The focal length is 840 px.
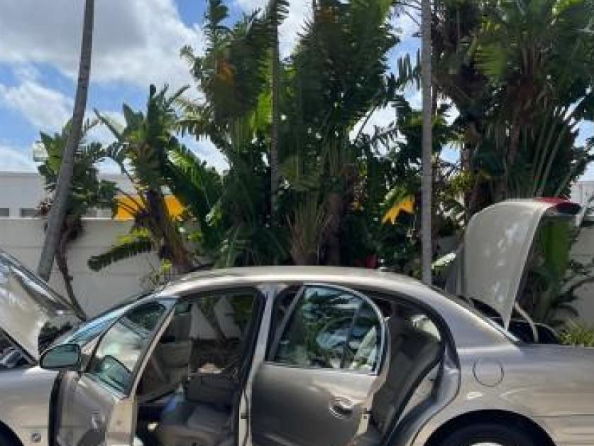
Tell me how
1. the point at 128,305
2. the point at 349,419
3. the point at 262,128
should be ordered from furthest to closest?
1. the point at 262,128
2. the point at 128,305
3. the point at 349,419

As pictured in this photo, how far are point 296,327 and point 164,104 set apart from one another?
7.36 m

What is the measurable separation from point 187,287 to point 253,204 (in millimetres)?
6422

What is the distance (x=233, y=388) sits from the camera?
18.4ft

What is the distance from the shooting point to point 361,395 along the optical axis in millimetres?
4261

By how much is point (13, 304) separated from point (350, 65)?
7005 millimetres

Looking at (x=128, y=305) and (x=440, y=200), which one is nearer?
(x=128, y=305)

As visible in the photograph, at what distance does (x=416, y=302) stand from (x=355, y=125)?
6.78m

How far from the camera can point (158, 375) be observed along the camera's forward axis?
5.84 m

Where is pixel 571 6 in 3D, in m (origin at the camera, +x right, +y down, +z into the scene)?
(3.17, -2.52, 9.94)

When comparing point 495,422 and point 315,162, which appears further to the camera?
point 315,162

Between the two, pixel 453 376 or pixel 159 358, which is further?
pixel 159 358

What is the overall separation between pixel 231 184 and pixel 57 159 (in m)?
3.05

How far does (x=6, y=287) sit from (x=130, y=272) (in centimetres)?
711

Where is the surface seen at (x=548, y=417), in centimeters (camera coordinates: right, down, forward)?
(143, 111, 493)

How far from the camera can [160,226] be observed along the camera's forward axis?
11.4 meters

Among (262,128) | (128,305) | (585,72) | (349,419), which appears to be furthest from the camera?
(262,128)

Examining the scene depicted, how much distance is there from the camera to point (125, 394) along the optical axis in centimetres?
428

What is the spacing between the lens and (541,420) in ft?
16.2

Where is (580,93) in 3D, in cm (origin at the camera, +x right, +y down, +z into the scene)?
(368, -169, 1123)

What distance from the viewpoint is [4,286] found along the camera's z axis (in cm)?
541

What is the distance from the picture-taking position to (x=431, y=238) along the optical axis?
1084 cm

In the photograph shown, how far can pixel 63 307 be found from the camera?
611cm
